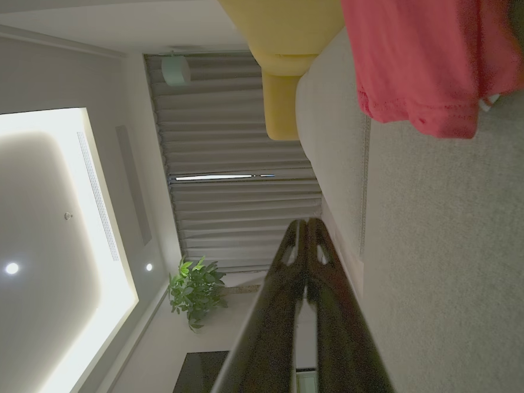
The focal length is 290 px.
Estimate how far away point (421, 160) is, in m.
0.225
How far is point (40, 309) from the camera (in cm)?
207.8
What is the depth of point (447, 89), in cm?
13.9
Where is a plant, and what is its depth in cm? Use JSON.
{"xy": [194, 287], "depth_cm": 348.1}
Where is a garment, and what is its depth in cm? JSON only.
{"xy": [437, 56], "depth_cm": 14.1}
